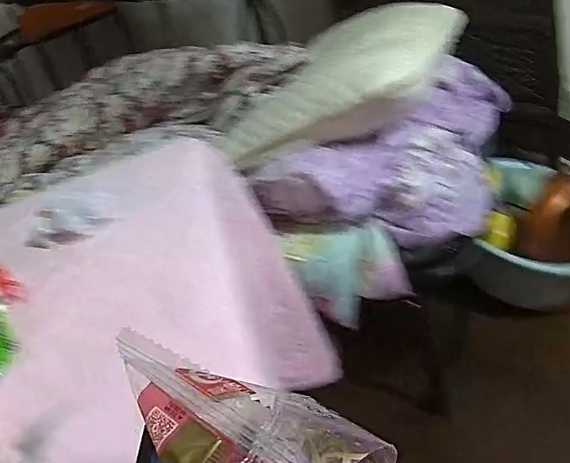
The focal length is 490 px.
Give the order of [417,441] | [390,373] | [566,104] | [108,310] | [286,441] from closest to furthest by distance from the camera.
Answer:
[286,441] → [108,310] → [417,441] → [390,373] → [566,104]

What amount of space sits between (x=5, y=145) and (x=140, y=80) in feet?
1.423

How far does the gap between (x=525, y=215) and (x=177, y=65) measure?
868mm

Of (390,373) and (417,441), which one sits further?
(390,373)

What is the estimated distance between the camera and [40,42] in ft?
5.312

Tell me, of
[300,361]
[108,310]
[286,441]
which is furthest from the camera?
[300,361]

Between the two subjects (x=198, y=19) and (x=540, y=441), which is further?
(x=198, y=19)

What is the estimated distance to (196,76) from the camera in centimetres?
115.4

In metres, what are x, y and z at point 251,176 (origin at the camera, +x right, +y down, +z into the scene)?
(-0.043, -0.075, 0.662)

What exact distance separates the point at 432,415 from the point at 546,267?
1.037ft

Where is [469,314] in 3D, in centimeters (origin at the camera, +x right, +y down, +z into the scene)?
(36.5, 14.7, 90.9)

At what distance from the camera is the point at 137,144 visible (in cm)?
120.9

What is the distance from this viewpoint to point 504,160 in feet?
3.443

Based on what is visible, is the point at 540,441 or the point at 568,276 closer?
the point at 540,441

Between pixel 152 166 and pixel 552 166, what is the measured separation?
41.84 inches

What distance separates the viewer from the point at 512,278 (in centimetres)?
81.8

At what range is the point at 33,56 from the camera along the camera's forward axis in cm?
180.4

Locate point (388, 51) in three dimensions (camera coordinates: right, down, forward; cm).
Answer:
(15.3, -26.0, 66.7)

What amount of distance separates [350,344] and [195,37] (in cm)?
117.2

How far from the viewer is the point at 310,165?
0.602 metres

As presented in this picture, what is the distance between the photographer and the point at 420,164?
2.005 feet

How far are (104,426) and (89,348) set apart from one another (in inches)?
2.50

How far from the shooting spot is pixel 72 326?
28.4cm
